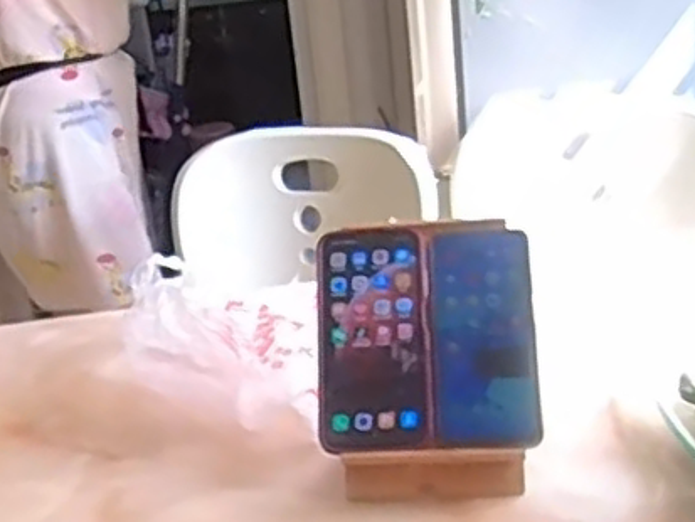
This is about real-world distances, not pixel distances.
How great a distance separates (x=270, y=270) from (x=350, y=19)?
78.6cm

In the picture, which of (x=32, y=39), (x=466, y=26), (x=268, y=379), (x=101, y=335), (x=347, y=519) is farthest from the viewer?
(x=32, y=39)

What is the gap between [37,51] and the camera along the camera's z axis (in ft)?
5.136

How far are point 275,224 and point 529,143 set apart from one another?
406mm

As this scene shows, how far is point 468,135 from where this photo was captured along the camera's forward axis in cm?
145.7

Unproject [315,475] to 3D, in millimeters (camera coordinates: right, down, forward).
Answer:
(-24, 159, 727)

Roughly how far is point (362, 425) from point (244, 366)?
137 mm

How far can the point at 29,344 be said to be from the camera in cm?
100.0

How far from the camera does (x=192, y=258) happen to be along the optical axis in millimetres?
1466

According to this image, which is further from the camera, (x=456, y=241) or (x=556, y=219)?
(x=556, y=219)

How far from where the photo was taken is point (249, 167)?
57.05 inches

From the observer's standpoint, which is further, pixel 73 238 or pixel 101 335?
pixel 73 238

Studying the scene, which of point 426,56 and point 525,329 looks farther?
point 426,56

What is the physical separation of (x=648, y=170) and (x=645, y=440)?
79.7cm

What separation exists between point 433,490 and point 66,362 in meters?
0.452

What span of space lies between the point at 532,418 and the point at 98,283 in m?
1.121

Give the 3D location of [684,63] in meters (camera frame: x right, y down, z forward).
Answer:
(0.521, -0.306, 1.490)

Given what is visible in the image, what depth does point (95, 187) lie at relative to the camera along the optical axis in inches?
64.18

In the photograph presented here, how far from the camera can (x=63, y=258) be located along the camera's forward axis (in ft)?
5.407

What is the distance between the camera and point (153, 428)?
2.738 feet

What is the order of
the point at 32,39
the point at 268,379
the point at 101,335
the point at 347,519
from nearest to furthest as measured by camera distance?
the point at 347,519 → the point at 268,379 → the point at 101,335 → the point at 32,39

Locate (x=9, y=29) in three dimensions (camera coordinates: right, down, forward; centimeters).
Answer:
(-52.9, -36.2, 155.4)

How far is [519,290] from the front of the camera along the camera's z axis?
708mm
